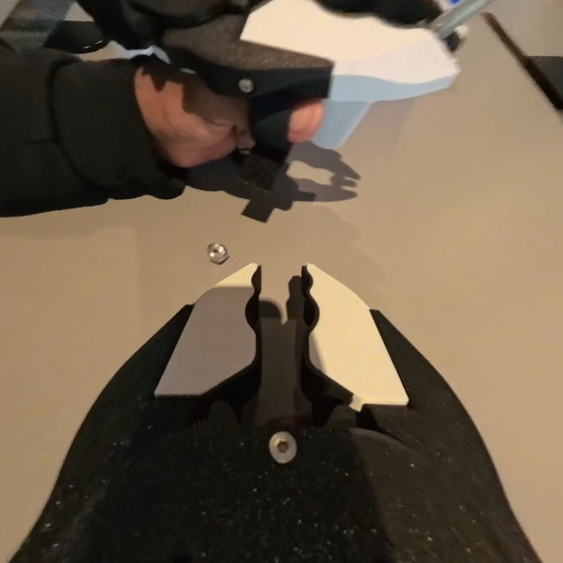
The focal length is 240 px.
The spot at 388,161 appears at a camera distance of 0.228 m.
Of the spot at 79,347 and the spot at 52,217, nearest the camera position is the spot at 79,347.
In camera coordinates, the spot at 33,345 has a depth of 0.150 m.
